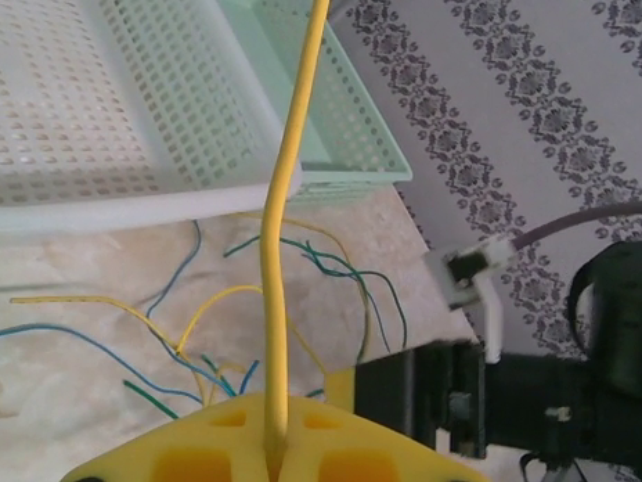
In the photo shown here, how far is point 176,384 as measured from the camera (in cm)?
36.1

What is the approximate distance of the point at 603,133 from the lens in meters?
0.688

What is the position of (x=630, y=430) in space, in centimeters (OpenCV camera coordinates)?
(15.8, 9.6, 29.5)

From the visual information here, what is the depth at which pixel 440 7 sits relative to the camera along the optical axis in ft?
2.581

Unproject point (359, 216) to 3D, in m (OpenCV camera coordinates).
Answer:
(0.044, -0.029, 0.655)

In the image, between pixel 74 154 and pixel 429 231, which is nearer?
pixel 74 154

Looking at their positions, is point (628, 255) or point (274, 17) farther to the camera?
point (274, 17)

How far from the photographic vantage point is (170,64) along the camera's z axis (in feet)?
1.434

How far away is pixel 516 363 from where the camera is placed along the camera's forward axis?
322 mm

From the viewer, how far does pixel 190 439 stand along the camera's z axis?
0.242ft

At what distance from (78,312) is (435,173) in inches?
23.47

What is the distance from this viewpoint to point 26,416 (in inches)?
11.12

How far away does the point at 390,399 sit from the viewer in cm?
31.6

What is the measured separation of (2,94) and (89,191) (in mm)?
91

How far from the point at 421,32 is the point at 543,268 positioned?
376 millimetres

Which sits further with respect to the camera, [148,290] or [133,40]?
[133,40]

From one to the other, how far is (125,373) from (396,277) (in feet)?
1.236
